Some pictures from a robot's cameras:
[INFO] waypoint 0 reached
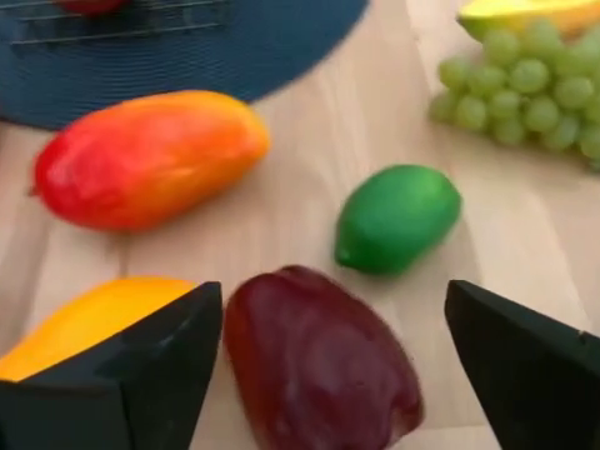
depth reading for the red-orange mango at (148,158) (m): 0.188
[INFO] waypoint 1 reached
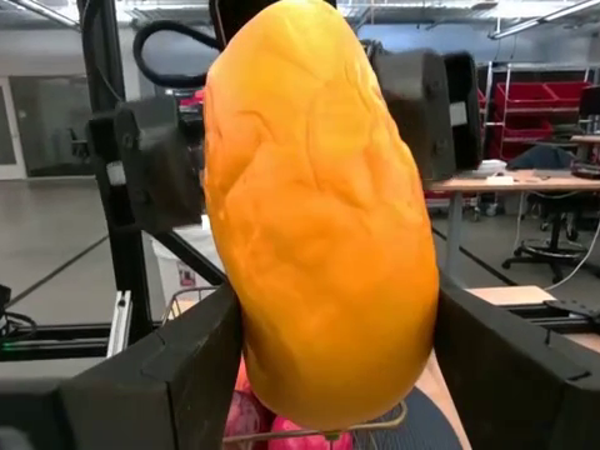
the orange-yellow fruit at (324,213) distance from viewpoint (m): 0.087
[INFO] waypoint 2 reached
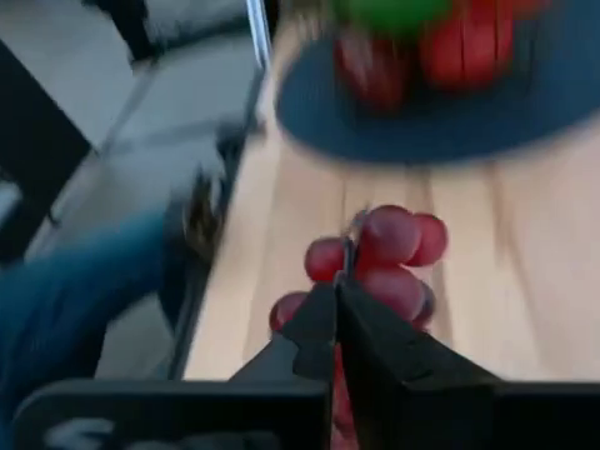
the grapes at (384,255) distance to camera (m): 0.136
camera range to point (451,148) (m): 0.334
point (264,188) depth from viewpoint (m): 0.383
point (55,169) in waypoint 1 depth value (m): 4.869
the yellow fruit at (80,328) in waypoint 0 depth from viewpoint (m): 0.151
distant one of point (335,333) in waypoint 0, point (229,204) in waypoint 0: point (229,204) in waypoint 0
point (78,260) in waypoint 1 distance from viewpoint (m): 3.217
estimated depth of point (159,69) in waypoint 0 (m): 0.282
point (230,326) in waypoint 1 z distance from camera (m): 0.086
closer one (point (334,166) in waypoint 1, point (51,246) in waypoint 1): point (334,166) in waypoint 1
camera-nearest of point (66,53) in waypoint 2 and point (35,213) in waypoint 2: point (35,213) in waypoint 2
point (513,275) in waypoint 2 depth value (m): 0.252
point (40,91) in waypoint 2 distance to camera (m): 2.064
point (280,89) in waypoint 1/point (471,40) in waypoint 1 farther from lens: point (471,40) in waypoint 1
